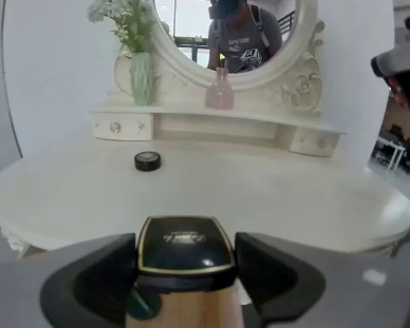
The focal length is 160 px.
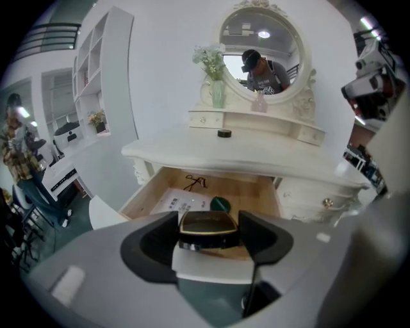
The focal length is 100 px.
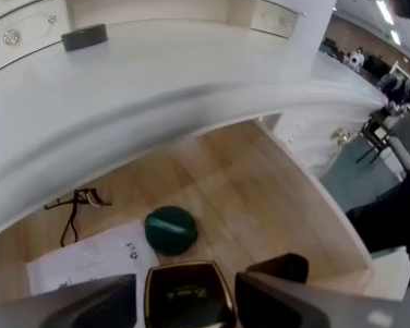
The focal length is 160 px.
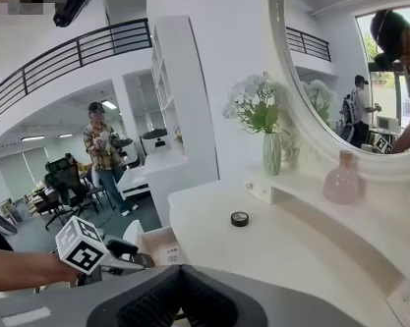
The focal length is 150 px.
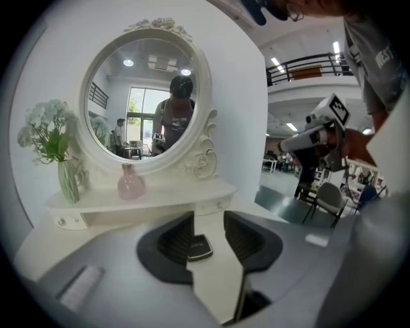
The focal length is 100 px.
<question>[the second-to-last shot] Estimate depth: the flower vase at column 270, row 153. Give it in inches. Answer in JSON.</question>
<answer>{"result_in": 16.8}</answer>
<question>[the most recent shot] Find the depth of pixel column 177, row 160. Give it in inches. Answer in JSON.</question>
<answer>{"result_in": 14.2}</answer>
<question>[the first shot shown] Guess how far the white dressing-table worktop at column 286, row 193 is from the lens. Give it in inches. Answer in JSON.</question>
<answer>{"result_in": 10.3}</answer>
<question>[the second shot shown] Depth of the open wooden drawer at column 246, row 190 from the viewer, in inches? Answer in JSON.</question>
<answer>{"result_in": 11.5}</answer>
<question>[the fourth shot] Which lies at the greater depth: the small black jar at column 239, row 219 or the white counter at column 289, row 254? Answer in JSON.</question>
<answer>{"result": "small black jar"}</answer>
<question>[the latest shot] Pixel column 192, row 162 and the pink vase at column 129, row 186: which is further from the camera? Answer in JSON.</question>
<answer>{"result": "pixel column 192, row 162"}</answer>
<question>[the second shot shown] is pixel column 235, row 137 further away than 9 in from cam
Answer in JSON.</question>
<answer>{"result": true}</answer>
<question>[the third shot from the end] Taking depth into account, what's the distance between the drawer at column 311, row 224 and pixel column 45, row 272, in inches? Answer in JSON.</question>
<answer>{"result_in": 10.8}</answer>
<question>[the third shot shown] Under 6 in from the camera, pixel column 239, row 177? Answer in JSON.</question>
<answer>{"result": false}</answer>
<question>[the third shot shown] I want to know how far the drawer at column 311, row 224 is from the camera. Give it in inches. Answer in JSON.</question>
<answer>{"result_in": 5.4}</answer>
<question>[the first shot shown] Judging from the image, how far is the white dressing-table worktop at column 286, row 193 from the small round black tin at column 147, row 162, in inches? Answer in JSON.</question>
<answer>{"result_in": 9.6}</answer>
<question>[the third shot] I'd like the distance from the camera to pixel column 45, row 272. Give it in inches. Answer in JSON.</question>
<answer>{"result_in": 3.9}</answer>
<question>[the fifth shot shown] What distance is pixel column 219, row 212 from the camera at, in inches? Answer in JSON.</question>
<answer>{"result_in": 14.3}</answer>
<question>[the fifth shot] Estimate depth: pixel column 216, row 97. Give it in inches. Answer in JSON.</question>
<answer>{"result_in": 15.9}</answer>
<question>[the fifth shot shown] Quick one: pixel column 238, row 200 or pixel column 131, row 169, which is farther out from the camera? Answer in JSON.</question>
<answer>{"result": "pixel column 238, row 200"}</answer>
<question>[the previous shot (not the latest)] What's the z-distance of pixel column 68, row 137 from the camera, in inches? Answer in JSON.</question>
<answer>{"result_in": 135.0}</answer>
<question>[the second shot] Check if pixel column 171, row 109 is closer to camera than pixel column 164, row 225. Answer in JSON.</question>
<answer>{"result": false}</answer>
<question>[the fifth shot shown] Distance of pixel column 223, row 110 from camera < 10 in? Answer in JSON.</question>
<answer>{"result": false}</answer>
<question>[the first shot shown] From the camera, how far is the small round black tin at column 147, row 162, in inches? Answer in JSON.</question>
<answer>{"result_in": 10.4}</answer>
